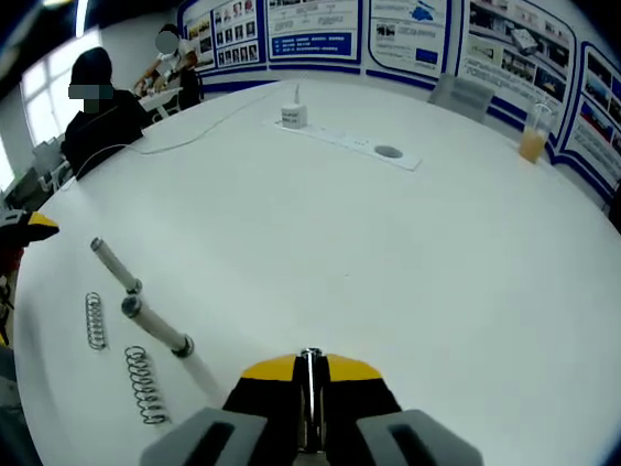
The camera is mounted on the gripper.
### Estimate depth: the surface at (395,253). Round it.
Depth: 17cm.

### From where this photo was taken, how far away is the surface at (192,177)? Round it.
About 27cm from the camera.

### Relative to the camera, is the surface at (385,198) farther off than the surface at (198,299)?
yes

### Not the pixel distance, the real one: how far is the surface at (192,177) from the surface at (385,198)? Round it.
Around 24cm.

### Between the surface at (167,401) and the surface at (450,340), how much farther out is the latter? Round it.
Close to 3cm.

